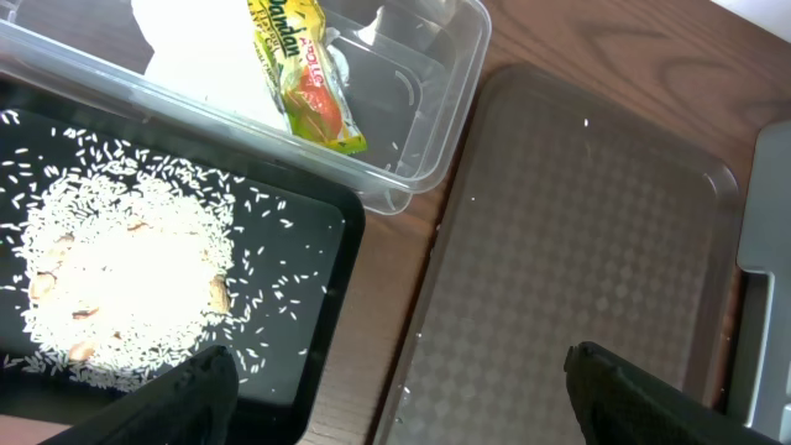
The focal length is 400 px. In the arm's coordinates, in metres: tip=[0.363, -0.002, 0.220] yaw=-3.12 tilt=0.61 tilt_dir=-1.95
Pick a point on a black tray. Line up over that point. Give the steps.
Black tray: pixel (42, 397)
Where the gripper would land: (321, 293)
Gap right in the picture ≈ -0.179 m
Gap up in the picture ≈ -0.065 m
Picture right, in the arm's axes = (cos(yaw), sin(yaw)) = (cos(-3.12), sin(-3.12)) = (-1.000, -0.022)
Picture up, in the arm's axes = (-sin(yaw), cos(yaw)) = (0.022, -1.000)
Move = gap right · picture right + gap up · picture up = -0.179 · (-1.000, -0.022) + (-0.065) · (0.022, -1.000) = (0.178, 0.069) m
Target = tip + move = (0.363, -0.002) + (0.178, 0.069) = (0.541, 0.067) m
Distance to move = √(0.178² + 0.069²) = 0.191 m
Already lined up (within 0.02 m)? 0.191 ≥ 0.02, so no
